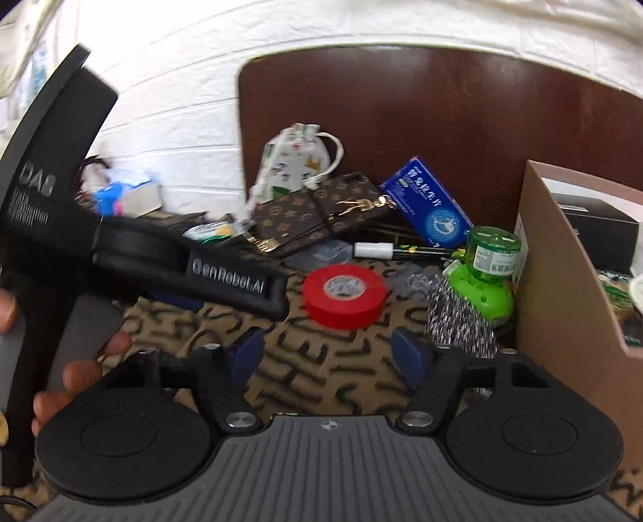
<question>Am I right that the spot at <105, 300> is closer to the camera than the spot at <398, 92>, or not?</question>
<answer>yep</answer>
<question>Estimate the distance between the camera and the spot at <312, 339>. Reply in plain English.</question>
<answer>The camera sees the spot at <312, 339> at a depth of 230 mm.</answer>
<question>Estimate depth: the spot at <437, 52>. Reply in plain English.</question>
<answer>In camera coordinates, the spot at <437, 52> has a depth of 249 mm.</answer>
<question>Pick the nearer of the spot at <152, 356> and the spot at <401, 234>. Reply in plain English.</question>
<answer>Between the spot at <401, 234> and the spot at <152, 356>, the nearer to the camera turns out to be the spot at <152, 356>.</answer>
